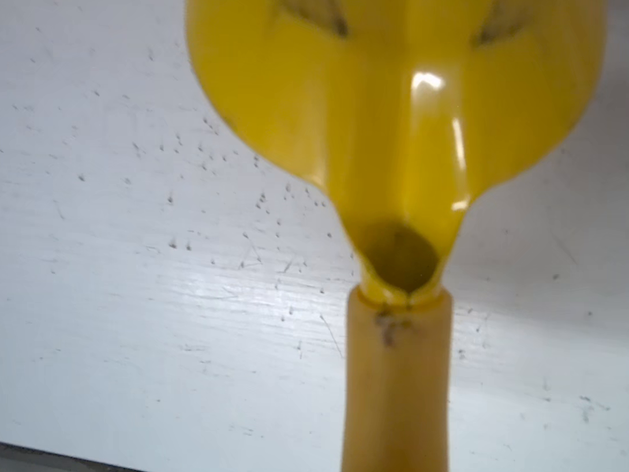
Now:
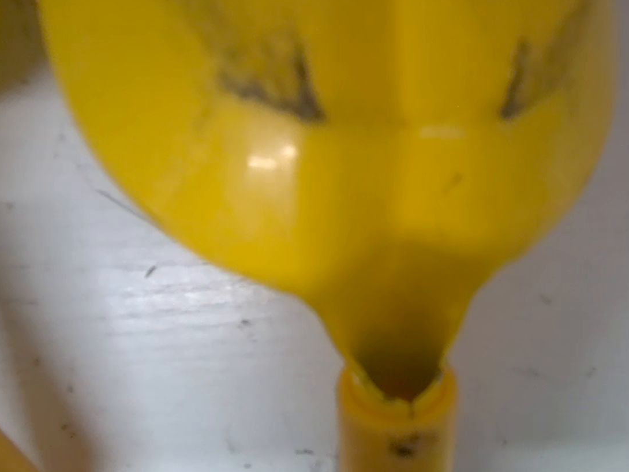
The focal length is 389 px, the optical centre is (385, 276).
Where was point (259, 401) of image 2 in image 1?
[574, 365]
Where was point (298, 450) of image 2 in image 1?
[580, 401]
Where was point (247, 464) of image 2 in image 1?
[548, 403]
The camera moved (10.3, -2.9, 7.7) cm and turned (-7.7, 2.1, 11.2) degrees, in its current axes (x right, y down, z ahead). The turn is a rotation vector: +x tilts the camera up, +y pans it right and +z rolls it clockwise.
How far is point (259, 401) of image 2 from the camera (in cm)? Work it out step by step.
Same point in image 1: (574, 365)
Lens distortion: small, but non-square pixels can throw off triangulation
Estimated depth: about 8.7 cm
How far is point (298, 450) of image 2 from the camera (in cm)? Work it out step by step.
Same point in image 1: (580, 401)
Lens distortion: small, but non-square pixels can throw off triangulation
Estimated depth: about 9.4 cm
